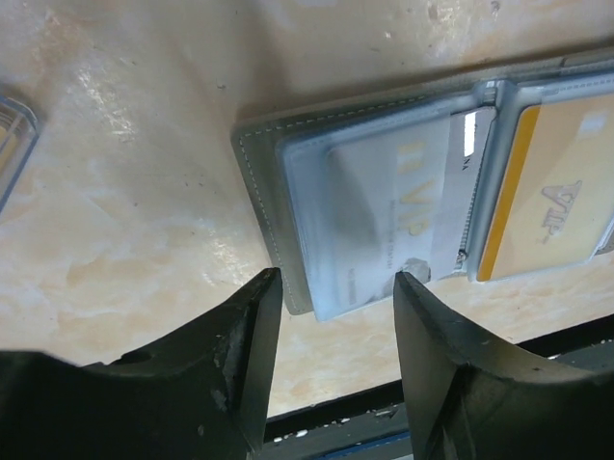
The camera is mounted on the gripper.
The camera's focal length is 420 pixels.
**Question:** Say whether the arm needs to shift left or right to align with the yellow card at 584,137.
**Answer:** That's right.

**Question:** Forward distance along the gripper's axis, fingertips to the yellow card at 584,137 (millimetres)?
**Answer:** 30 millimetres more.

